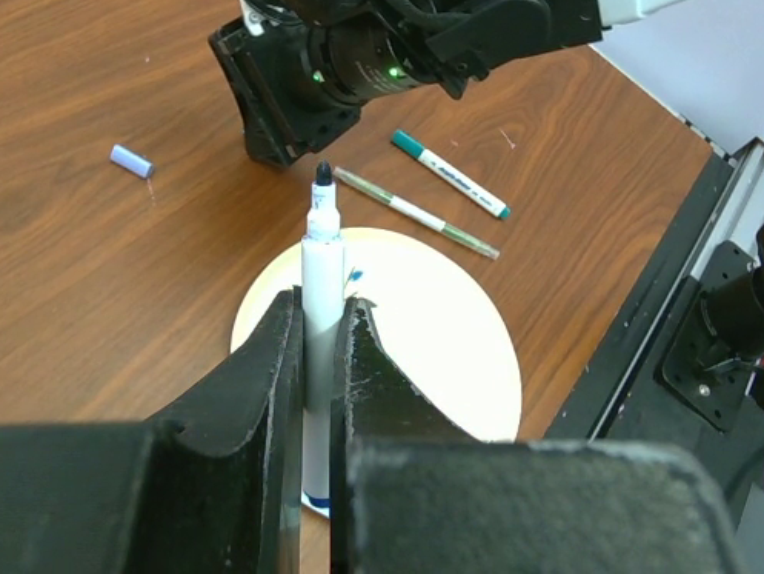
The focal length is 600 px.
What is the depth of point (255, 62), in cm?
36.9
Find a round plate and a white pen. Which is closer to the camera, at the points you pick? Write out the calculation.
Round plate: at (441, 327), depth ≈ 44.5 cm
White pen: at (445, 170), depth ≈ 52.7 cm
Depths: 44.5 < 52.7
Answer: round plate
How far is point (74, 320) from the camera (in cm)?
37.6
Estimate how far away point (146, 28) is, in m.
0.519
